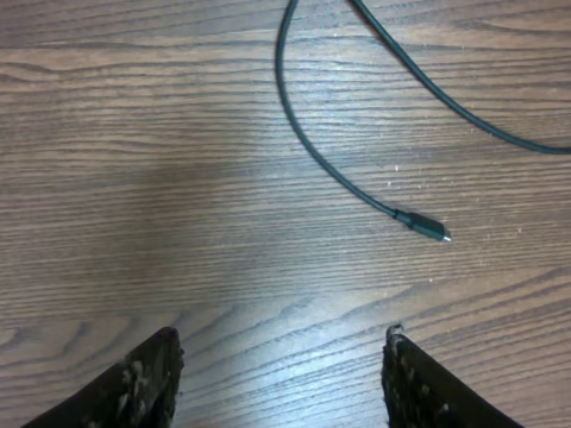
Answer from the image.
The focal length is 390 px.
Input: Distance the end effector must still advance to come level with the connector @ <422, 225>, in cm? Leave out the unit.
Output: 14.9
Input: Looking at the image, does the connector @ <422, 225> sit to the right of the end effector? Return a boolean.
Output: True
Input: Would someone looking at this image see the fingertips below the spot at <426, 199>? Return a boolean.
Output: True
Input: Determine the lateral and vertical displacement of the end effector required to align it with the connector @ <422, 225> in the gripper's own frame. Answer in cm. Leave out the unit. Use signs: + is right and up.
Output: 8.7, -4.3
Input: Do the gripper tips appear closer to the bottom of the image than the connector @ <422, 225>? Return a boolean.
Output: True
